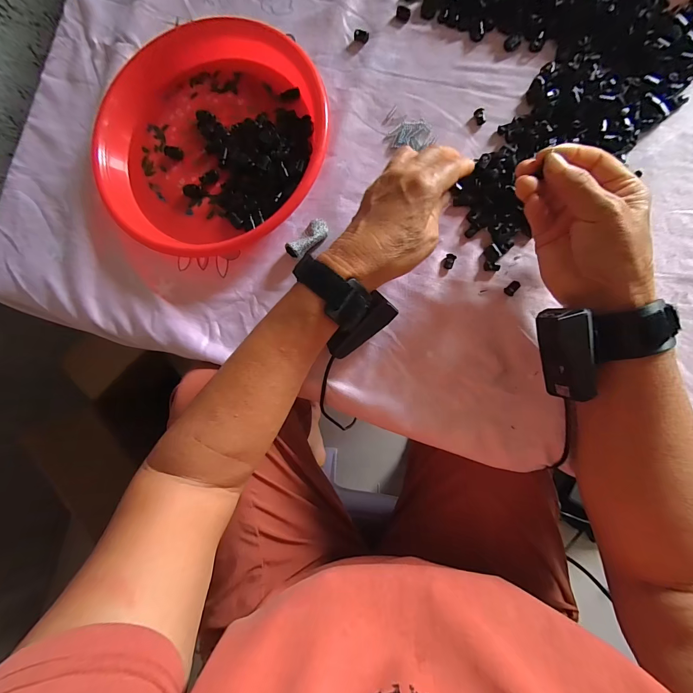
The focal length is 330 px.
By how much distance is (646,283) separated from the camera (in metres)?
0.230

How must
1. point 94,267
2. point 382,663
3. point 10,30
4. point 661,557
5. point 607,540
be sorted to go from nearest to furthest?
point 382,663, point 661,557, point 607,540, point 94,267, point 10,30

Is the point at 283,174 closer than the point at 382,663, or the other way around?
the point at 382,663

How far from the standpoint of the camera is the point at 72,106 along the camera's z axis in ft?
1.284

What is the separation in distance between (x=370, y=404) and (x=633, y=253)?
9.12 inches

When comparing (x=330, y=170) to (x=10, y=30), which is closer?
(x=330, y=170)

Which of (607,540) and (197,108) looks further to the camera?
(197,108)

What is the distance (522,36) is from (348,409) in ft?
1.348

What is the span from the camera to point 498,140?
12.78 inches

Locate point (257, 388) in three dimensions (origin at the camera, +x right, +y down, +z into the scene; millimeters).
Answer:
(-68, 32, 253)

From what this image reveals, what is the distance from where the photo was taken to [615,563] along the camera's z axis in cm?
26.6

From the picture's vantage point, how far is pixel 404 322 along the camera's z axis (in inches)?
12.70

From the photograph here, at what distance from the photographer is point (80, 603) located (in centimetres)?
17.1

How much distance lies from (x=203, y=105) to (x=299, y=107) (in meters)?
0.110

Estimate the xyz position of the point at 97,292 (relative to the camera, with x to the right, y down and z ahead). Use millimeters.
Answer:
(-274, -60, 359)

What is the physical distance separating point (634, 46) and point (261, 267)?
0.404 metres

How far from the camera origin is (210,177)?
355mm

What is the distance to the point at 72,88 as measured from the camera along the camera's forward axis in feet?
1.288

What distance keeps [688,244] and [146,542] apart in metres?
0.489

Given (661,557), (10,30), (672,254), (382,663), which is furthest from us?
(10,30)

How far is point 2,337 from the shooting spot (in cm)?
59.2

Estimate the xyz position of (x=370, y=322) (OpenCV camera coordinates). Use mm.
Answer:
(22, -22, 299)

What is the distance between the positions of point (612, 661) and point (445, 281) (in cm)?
28.9
